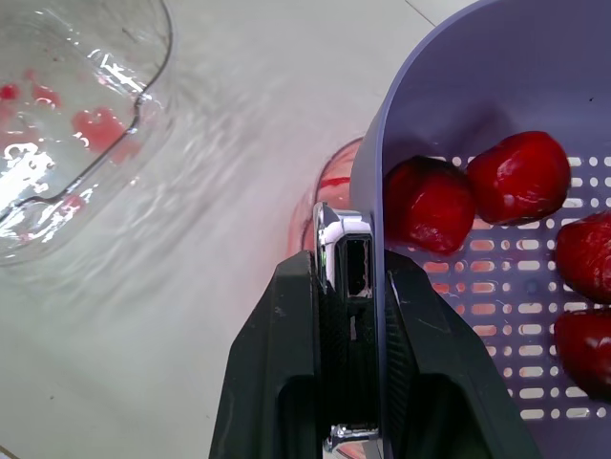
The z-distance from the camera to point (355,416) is 69 millimeters.
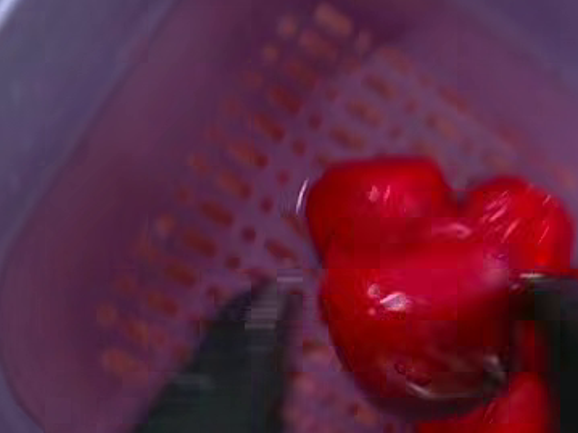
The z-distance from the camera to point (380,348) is 88 millimeters.
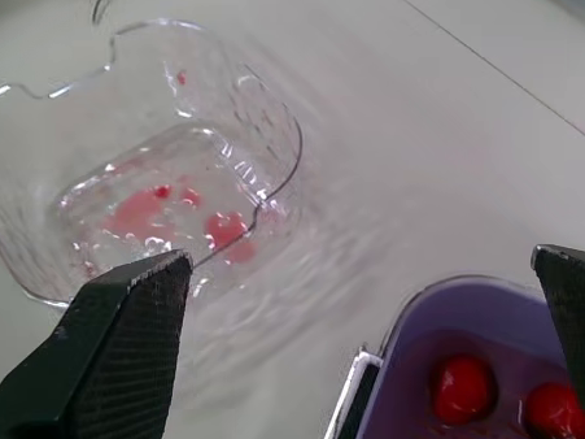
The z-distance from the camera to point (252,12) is 409 millimeters.
